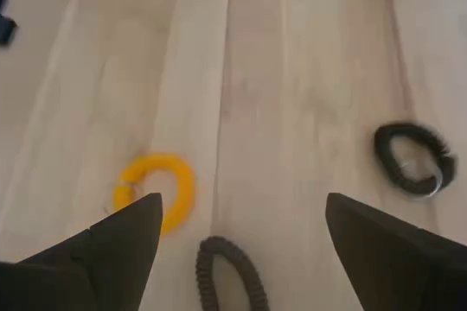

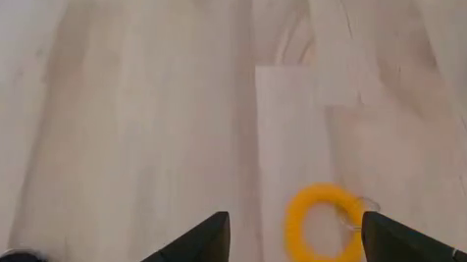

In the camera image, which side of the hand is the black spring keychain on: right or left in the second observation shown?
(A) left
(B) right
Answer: (A)
